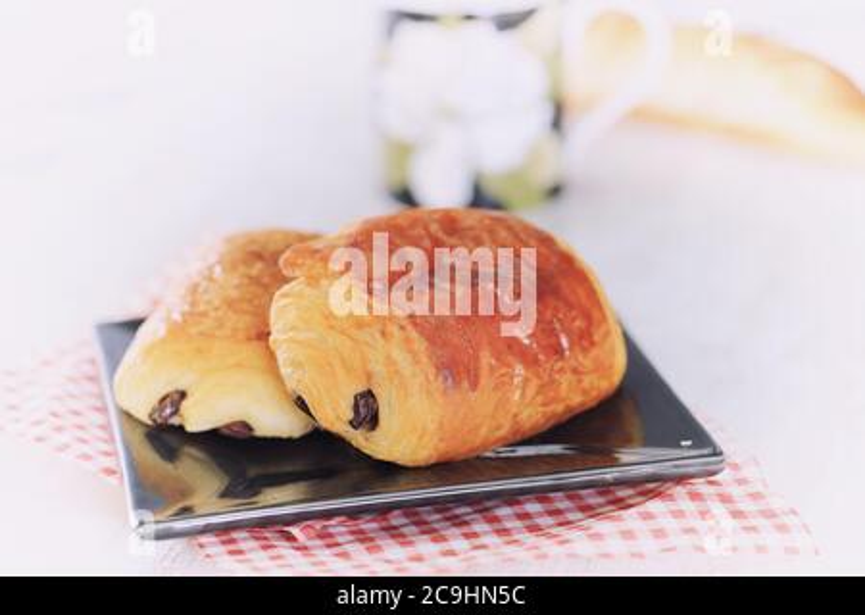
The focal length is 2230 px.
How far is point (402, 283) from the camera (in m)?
0.678
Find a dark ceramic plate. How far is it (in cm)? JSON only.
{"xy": [362, 483], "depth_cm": 66.1}
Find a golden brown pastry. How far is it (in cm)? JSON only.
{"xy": [441, 352], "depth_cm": 66.4}
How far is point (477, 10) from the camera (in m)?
0.863
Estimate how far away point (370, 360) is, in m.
0.663
